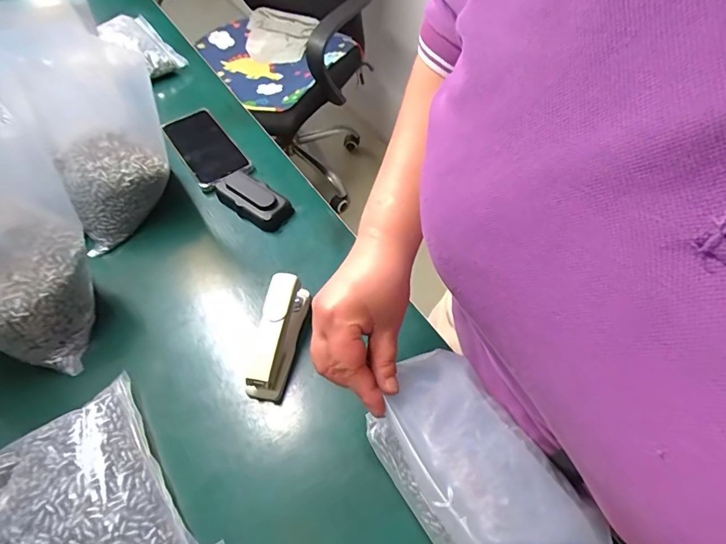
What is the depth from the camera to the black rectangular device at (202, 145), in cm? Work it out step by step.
Opposite edges: (163, 125), (251, 171)
True size across the line of sight ≈ 14.5 cm
Size in the image = √((251 − 163)² + (171 − 125)²) = 99 px
Focal length ≈ 430 px
Depth = focal length × true size / size in the image = 430 × 14.5 / 99 = 63.0 cm
